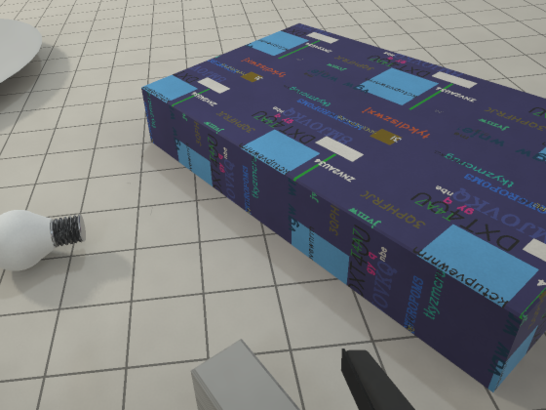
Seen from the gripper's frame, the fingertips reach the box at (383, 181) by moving 8.7 cm to the right, 3.7 cm up and 6.7 cm forward.
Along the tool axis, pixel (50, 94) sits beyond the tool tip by 26.9 cm.
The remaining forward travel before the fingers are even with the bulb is 8.4 cm.
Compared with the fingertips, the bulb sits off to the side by 6.7 cm to the left.
